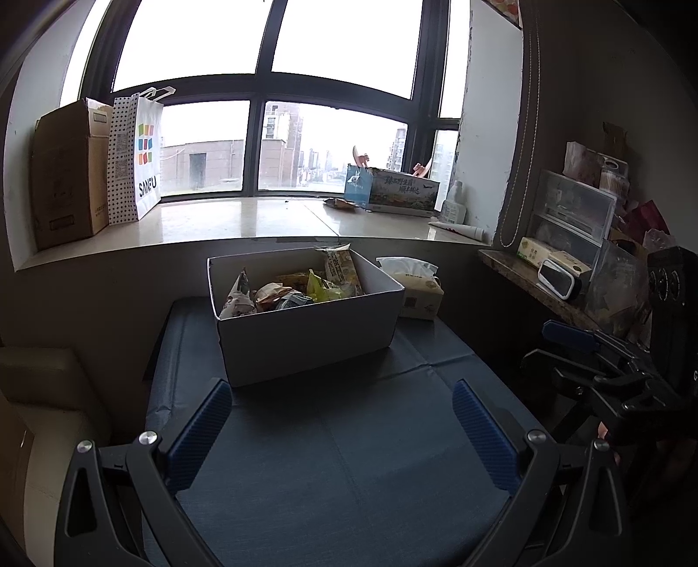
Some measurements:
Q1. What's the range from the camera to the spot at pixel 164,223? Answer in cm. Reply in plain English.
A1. Roughly 58 cm.

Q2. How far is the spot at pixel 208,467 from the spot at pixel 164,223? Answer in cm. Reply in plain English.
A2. I'd say 62 cm.

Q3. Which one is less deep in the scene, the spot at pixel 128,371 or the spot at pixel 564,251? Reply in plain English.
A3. The closer one is the spot at pixel 128,371.

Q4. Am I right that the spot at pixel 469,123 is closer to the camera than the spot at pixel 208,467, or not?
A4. No.

